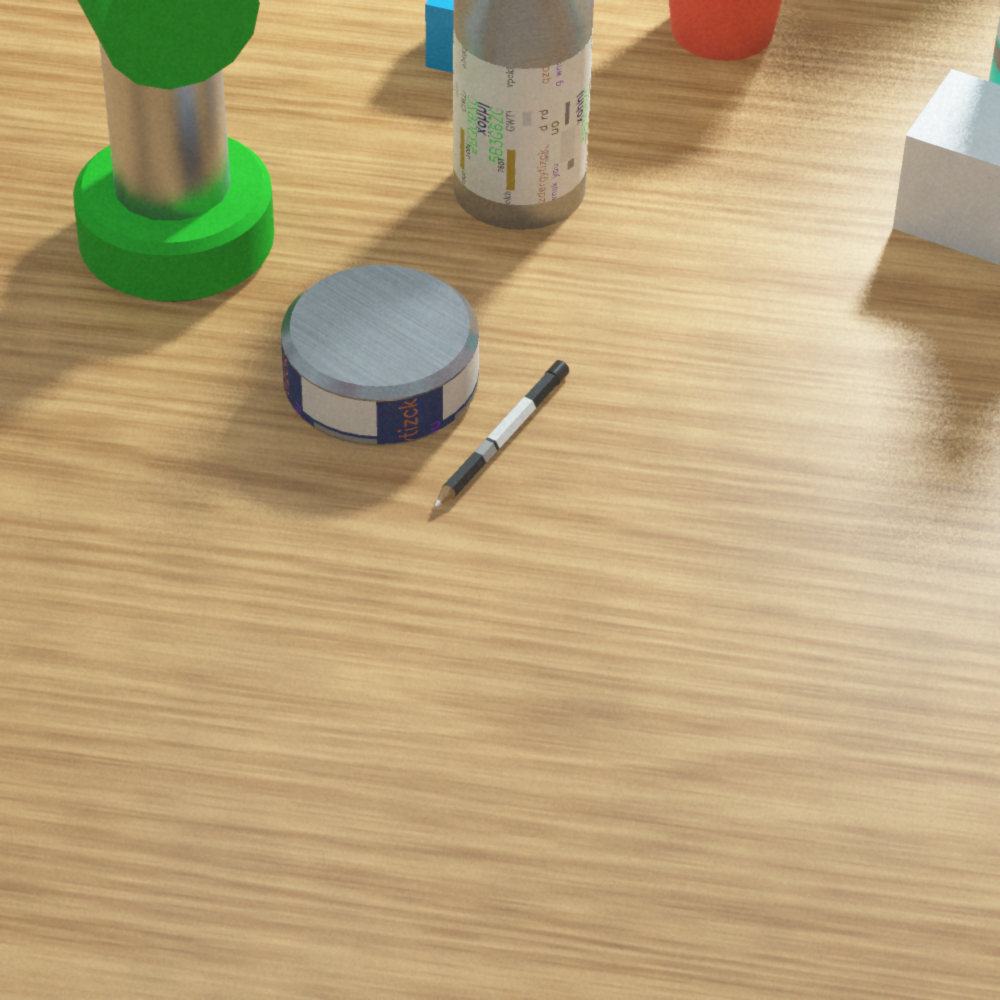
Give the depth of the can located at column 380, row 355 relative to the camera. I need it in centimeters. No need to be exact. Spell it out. One hundred twenty-three centimetres.
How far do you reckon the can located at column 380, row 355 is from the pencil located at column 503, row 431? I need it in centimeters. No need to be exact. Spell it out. Six centimetres.
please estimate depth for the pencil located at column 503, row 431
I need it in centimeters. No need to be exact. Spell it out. One hundred twenty-four centimetres.
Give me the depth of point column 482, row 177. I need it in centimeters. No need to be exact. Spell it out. One hundred thirty-two centimetres.
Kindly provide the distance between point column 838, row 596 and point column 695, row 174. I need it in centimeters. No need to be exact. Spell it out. Twenty-seven centimetres.
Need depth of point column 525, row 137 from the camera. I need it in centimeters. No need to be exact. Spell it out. One hundred thirty centimetres.
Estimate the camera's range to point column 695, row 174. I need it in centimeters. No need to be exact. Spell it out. One hundred thirty-seven centimetres.
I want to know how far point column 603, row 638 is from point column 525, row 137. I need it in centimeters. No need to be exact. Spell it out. Twenty-six centimetres.
